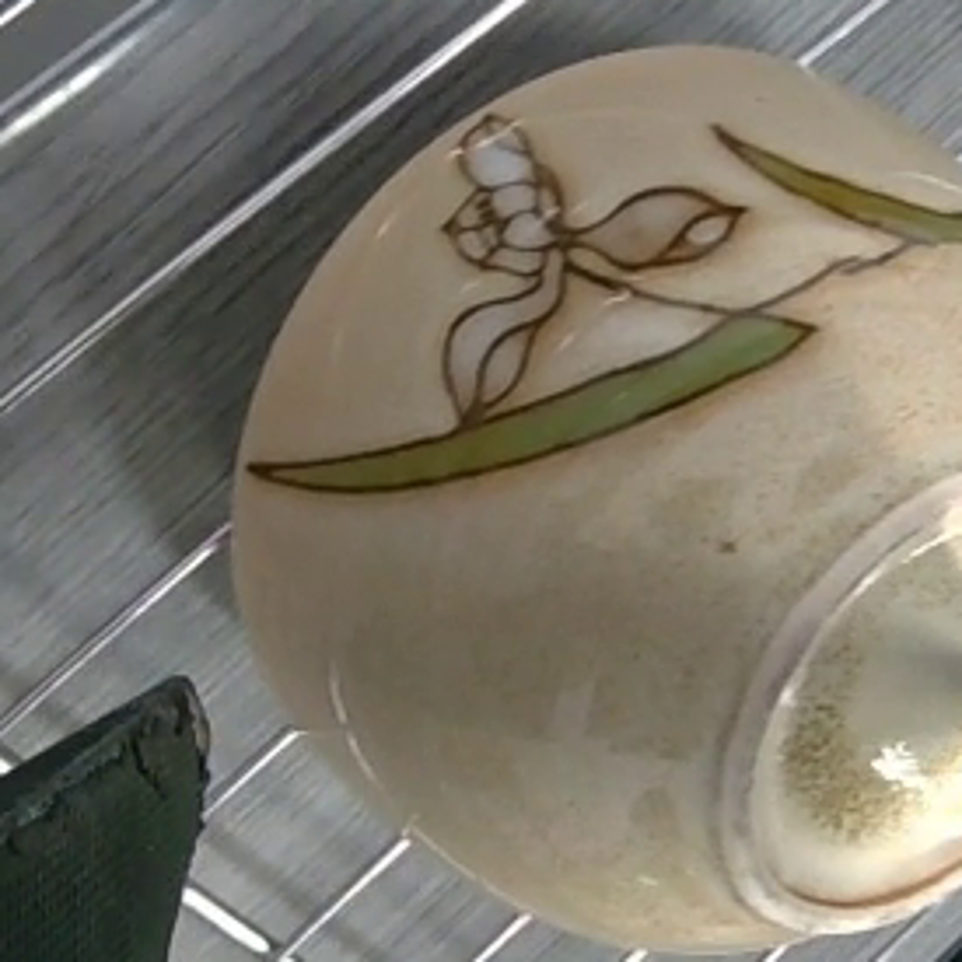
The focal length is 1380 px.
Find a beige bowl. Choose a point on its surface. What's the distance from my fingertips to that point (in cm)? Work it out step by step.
Where the fingertips would meet: pixel (616, 704), depth ≈ 14.9 cm
Beige bowl: pixel (687, 456), depth ≈ 12.9 cm
Ahead = object depth - fingertip depth = 12.9 - 14.9 = -2.0 cm
Right of the fingertips ≈ 0.7 cm
Down from the fingertips ≈ -2.6 cm
Distance = √(ahead² + right² + down²) = √((-2.0)² + 0.7² + (-2.6)²) = 3.4 cm
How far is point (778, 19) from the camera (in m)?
0.20
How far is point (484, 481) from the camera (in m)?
0.13
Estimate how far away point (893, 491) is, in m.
0.13
